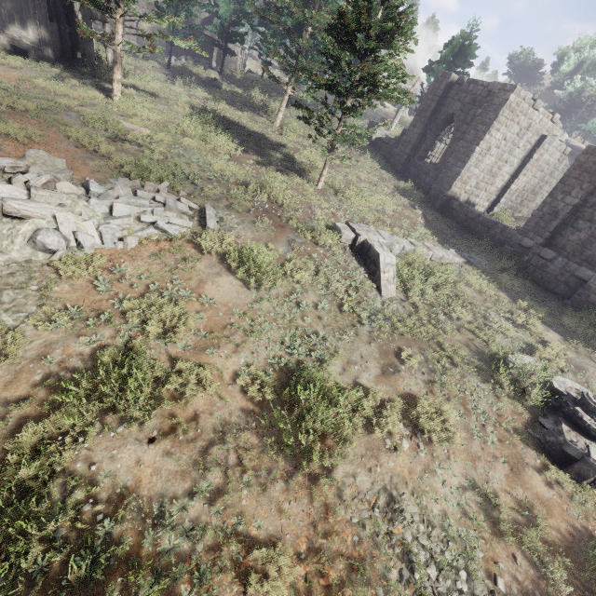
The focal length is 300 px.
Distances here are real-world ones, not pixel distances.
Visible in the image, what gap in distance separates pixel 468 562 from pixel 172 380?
5.80m

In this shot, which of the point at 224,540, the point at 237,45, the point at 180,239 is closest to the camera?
the point at 224,540

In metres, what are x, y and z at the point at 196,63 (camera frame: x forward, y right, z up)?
(32.28, -10.95, 25.37)

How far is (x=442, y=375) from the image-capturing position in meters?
7.88

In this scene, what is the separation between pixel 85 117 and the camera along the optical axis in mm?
11281

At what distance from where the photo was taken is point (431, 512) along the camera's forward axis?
5242 mm

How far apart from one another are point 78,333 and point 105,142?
8.19m

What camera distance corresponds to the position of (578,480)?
21.1 ft

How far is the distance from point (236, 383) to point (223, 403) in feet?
1.58

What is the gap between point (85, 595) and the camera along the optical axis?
347cm

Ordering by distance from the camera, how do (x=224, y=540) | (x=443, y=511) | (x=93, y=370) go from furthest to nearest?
(x=443, y=511) > (x=93, y=370) > (x=224, y=540)

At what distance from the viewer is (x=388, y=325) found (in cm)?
897

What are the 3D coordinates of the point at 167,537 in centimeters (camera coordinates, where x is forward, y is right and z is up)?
(401, -176, -323)

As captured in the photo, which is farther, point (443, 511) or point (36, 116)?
point (36, 116)

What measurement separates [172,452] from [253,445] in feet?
4.36

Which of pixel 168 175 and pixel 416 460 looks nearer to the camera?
pixel 416 460

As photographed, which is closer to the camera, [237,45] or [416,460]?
[416,460]

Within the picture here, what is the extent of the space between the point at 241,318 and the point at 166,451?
3.07 metres

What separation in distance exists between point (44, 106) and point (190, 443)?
13.7 m

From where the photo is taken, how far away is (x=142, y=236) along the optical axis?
25.8ft

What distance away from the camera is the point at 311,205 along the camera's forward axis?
1266 centimetres

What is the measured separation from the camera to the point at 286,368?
21.8 feet

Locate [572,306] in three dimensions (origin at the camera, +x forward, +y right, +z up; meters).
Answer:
(13.02, 11.98, -0.39)
